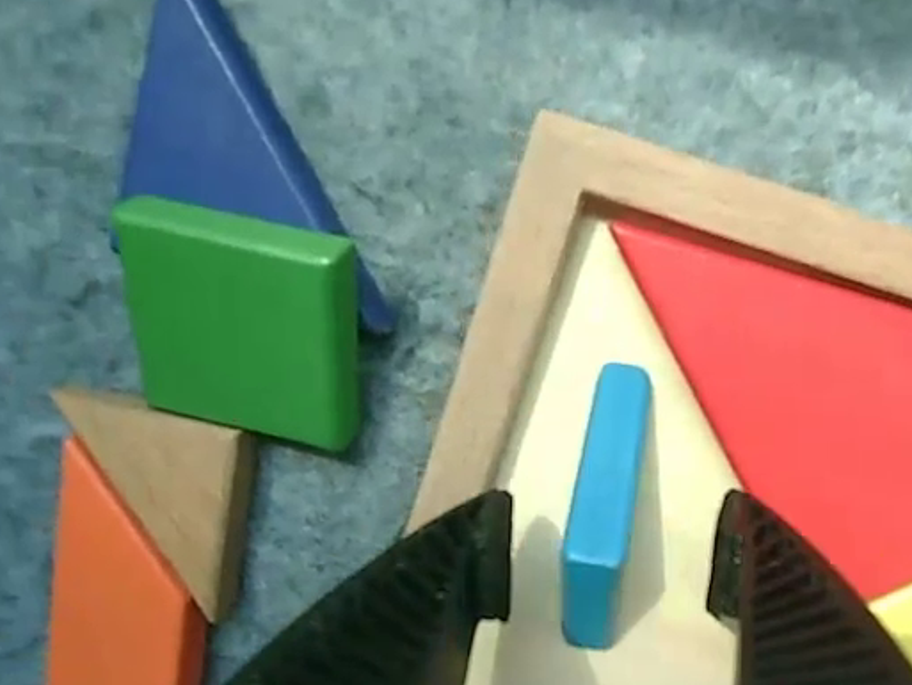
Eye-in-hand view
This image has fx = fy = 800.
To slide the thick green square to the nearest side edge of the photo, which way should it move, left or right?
left
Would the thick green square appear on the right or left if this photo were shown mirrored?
right
